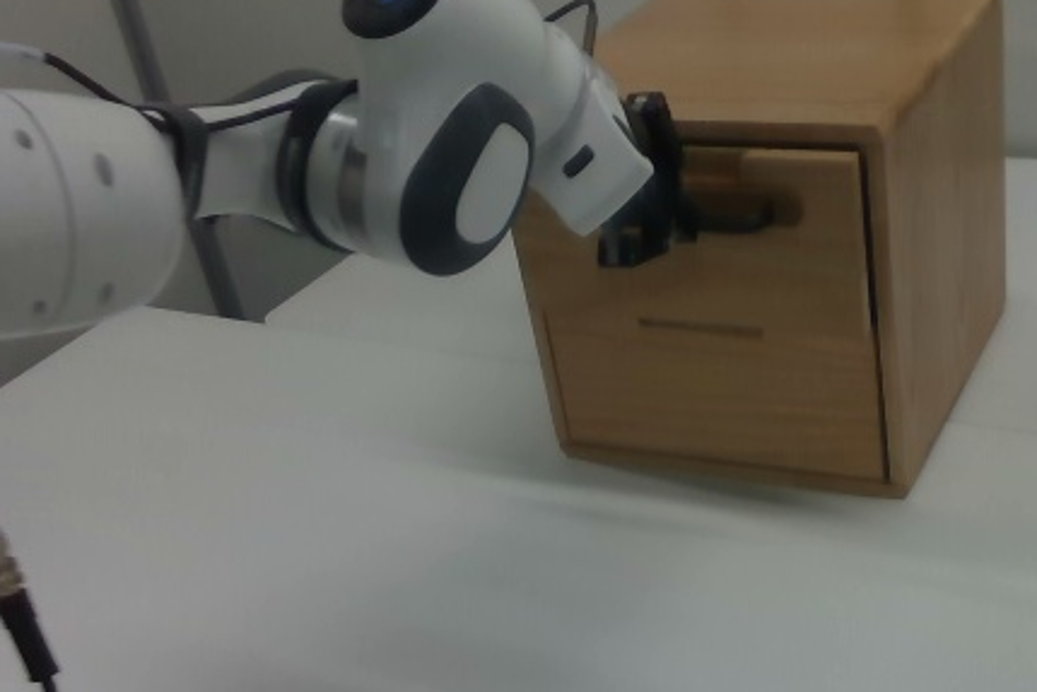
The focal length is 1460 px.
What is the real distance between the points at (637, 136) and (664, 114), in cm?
8.3
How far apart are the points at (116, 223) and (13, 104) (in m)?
0.064
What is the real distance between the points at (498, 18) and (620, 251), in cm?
23.3
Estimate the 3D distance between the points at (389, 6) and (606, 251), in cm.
27.2
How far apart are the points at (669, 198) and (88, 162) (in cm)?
52.0
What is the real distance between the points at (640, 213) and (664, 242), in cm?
3.6
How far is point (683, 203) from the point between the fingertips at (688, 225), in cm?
2.5
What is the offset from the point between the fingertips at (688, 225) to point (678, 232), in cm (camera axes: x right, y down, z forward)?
-0.7, 1.0, -2.5
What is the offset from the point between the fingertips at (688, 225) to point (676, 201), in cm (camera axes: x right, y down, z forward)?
-0.9, -1.4, -2.4
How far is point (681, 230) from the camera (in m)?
1.088
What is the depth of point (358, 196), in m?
0.830
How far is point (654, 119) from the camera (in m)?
1.046
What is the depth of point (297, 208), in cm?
86.6
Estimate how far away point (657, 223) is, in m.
1.060
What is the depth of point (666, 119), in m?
1.054
